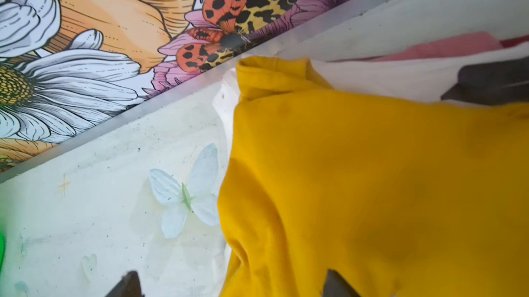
**Is the target, the yellow shirt at <435, 200>, left or right of where the fingers are?**
Right.

**Give the up/down error between the gripper's forward axis and the yellow shirt at <435, 200>, measured in the wrist camera view. Measure in millimetres.**
Up: 21 mm.

**How far ahead of your fingertips is the yellow shirt at <435, 200>, counting only the way the gripper faces (millimetres)?**
Around 20 mm.

